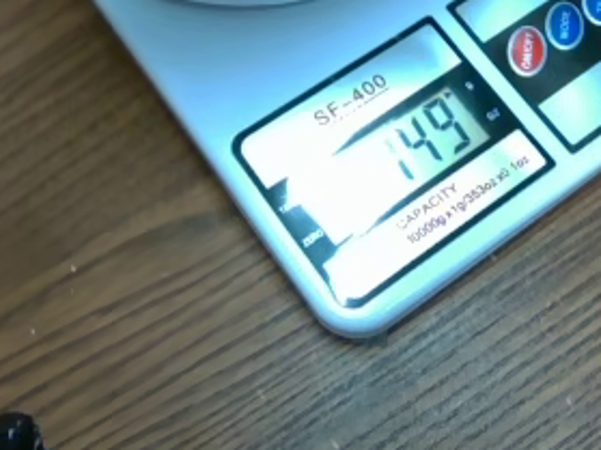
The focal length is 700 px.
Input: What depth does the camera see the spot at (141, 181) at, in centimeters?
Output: ~20.9 centimeters
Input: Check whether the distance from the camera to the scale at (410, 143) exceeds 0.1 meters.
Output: yes
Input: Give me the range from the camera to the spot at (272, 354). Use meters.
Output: ~0.184 meters
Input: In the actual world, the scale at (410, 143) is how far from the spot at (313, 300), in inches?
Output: ~1.9 inches
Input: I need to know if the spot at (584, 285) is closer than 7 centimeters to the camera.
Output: no
